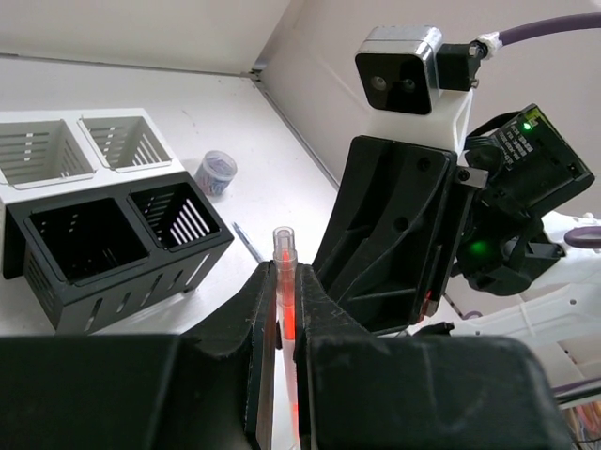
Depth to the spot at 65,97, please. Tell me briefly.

Maybe 0.572 m.

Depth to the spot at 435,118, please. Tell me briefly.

Maybe 0.200 m.

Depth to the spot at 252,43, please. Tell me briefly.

Maybe 0.866 m.

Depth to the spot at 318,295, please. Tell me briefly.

Maybe 0.105 m.

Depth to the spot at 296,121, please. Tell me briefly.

Maybe 0.978 m.

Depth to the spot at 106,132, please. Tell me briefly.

Maybe 0.438 m.

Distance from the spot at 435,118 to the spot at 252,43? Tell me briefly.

approx 0.791 m

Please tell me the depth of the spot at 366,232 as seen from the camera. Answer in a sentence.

It's 0.201 m away.

